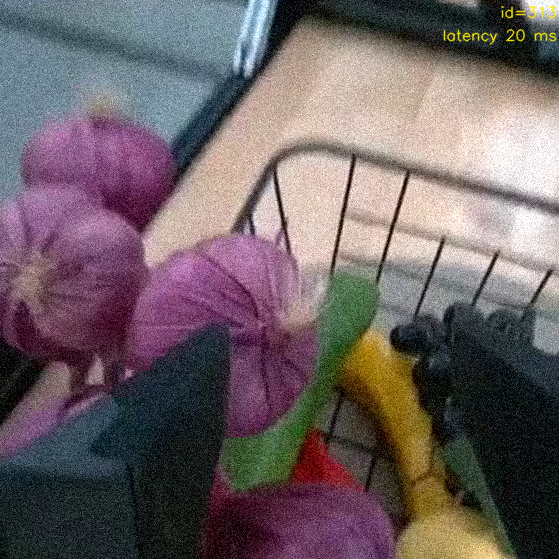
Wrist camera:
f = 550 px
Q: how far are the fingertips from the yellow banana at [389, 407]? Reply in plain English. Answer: I estimate 160 mm.
